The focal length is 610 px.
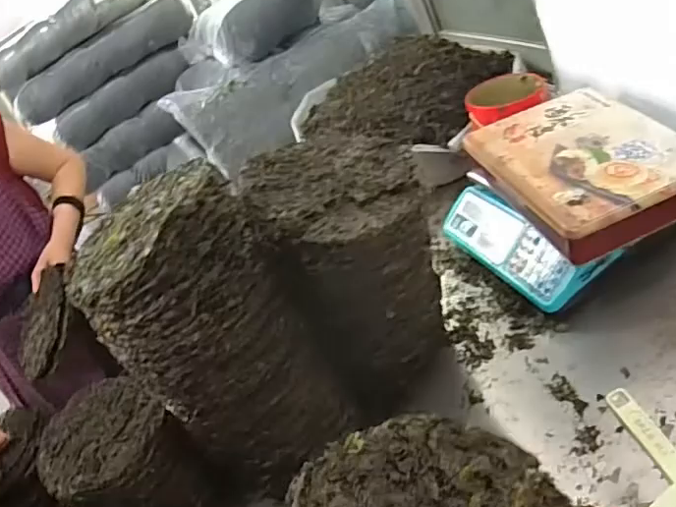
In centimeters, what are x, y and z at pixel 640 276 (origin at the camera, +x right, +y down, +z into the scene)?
(46.6, 2.3, 85.9)

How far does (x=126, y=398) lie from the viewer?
30.49 inches

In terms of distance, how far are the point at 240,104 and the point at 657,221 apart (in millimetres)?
1330

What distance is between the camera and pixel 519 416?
74.6 cm

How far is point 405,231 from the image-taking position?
66.4 centimetres

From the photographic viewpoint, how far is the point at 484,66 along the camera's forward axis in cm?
138.2

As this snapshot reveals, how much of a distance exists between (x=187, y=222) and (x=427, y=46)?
104.5cm

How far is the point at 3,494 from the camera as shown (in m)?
0.780

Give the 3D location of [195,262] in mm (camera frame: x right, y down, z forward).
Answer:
(-132, 6, 558)

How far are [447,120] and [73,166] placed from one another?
2.591 feet

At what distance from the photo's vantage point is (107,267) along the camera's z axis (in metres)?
0.560

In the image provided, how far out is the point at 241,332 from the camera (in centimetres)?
61.4

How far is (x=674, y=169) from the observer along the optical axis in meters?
0.757

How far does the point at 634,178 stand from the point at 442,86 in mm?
639

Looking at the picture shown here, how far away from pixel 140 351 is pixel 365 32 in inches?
58.87

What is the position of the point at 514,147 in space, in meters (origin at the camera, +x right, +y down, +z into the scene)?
(0.287, -0.180, 0.963)

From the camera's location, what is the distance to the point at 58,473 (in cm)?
68.9
